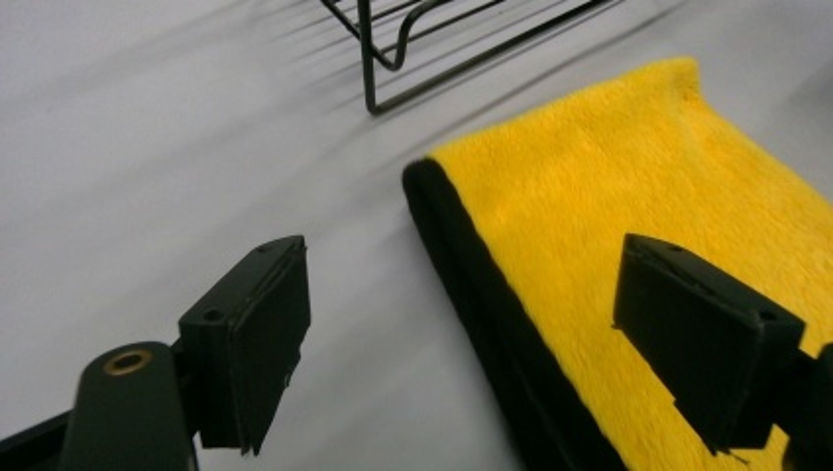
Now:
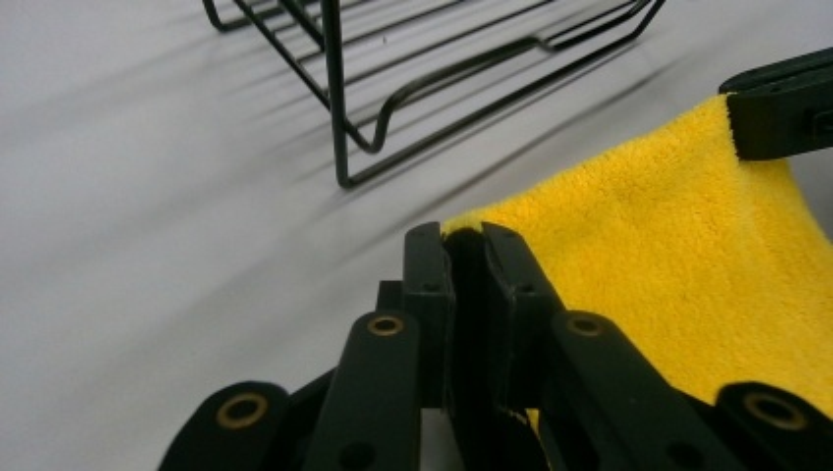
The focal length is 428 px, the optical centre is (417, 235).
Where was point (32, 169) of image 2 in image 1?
[117, 103]
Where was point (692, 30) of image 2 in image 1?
out of view
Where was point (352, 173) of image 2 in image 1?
[380, 101]
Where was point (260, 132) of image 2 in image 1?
[300, 71]
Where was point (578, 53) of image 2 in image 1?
out of view
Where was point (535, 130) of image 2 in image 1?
[545, 65]
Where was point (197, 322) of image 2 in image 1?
[254, 218]
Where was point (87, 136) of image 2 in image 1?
[158, 77]
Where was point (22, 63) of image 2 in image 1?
[104, 21]
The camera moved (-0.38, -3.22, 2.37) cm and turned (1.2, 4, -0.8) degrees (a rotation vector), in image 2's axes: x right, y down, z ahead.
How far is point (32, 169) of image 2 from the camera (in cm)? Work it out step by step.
In image 1: (117, 103)
Lens distortion: small
Without the rotation = (117, 103) rotated by (-1.2, -4, 0.8) degrees = (74, 101)
Disparity in y = 101 - 169 = -68 px
Pixels from centre = 101 - 235 = -134 px
Depth = (focal length * move down - pixels from centre * move ahead) / disparity = (428 * (-3.22) - (-134) * 2.37) / (-68) = (-1378.16 - (-317.58)) / (-68) = -1060.58 / (-68) = 15.6 cm
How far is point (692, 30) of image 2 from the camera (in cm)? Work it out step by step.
In image 1: out of view, so can't triangulate
Depth ~ 25.5 cm
